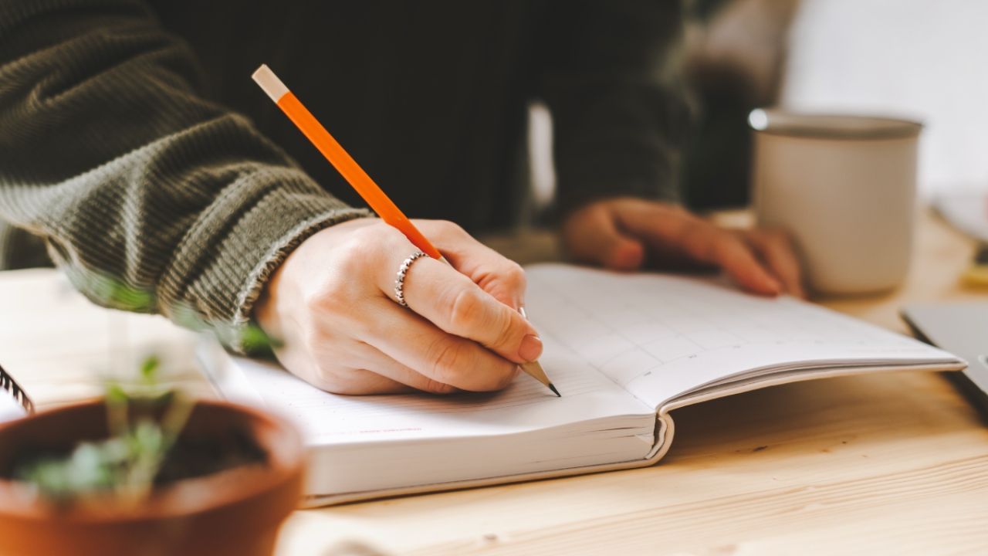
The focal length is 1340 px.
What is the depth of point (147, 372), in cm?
33.8
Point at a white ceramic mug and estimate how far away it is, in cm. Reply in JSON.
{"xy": [839, 194], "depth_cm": 64.3}
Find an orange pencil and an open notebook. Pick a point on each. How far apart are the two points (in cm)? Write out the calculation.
Orange pencil: at (359, 177), depth ≈ 47.3 cm
Open notebook: at (590, 371), depth ≈ 49.2 cm
Offset across the image ≈ 10.9 cm
Depth offset = 49.2 - 47.3 = 1.9 cm
Distance = sqrt(offset across the image^2 + depth offset^2) = sqrt(10.9^2 + 1.9^2) = 11.1 cm
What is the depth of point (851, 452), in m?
0.466
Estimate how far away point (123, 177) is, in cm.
50.2
